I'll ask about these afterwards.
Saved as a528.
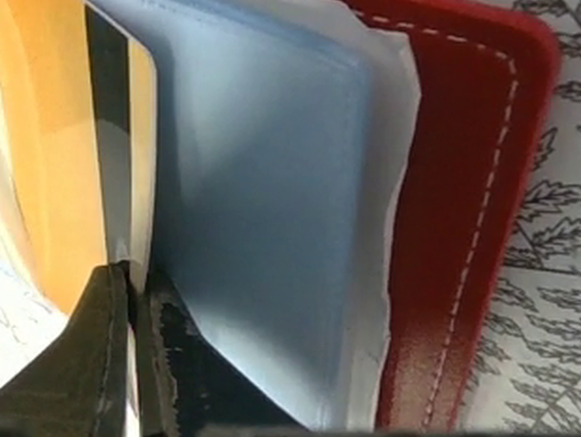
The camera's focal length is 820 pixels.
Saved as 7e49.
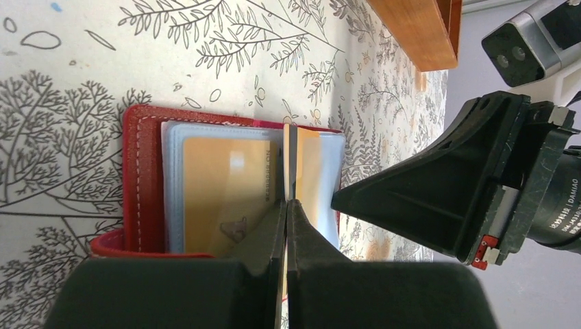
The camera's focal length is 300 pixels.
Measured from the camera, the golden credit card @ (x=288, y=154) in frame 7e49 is 15.3cm away.
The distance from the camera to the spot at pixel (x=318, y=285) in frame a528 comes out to 11.4cm.
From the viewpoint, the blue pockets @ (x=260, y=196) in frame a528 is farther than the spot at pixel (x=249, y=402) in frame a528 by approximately 2.7cm.
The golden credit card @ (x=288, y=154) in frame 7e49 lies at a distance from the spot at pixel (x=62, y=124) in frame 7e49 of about 9.5cm.
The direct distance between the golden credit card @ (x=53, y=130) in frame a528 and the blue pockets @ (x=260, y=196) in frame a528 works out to 4.5cm.
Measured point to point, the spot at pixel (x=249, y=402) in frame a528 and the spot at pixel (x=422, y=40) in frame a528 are 4.4cm apart.
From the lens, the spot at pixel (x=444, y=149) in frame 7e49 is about 17.8cm away.
